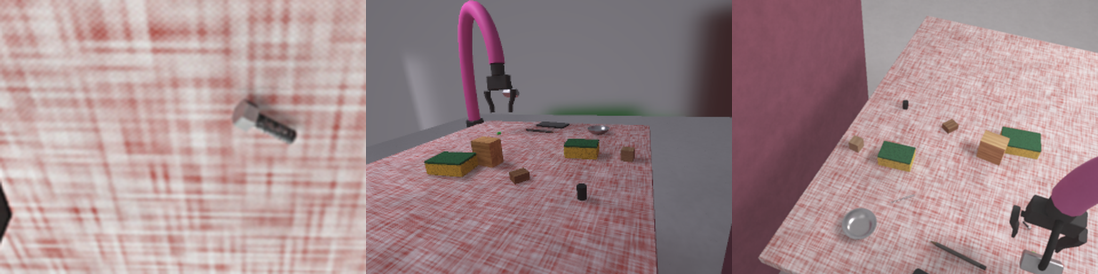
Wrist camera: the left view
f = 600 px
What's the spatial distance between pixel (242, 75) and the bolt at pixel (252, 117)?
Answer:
1.5 cm
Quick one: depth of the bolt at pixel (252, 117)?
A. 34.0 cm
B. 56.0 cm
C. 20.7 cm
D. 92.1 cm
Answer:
C. 20.7 cm
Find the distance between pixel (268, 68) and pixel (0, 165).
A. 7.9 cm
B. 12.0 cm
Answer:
B. 12.0 cm
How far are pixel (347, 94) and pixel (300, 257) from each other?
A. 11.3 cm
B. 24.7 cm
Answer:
A. 11.3 cm
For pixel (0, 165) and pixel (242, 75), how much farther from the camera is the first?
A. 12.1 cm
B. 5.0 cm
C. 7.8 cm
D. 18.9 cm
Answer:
B. 5.0 cm
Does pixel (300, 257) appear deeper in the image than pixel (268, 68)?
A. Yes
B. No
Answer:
A. Yes
